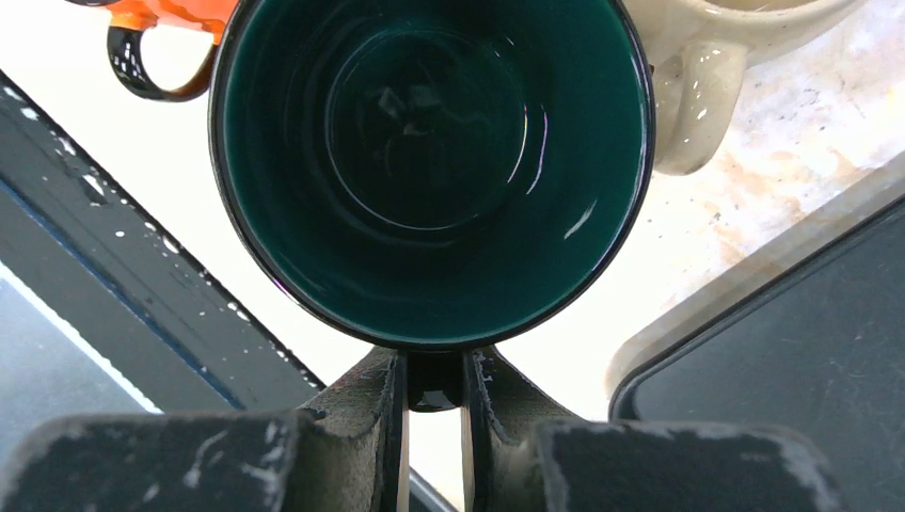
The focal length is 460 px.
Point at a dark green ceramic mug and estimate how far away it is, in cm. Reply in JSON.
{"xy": [431, 125], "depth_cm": 14.6}
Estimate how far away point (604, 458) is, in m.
0.032
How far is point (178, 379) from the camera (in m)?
0.333
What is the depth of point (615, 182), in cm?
10.5
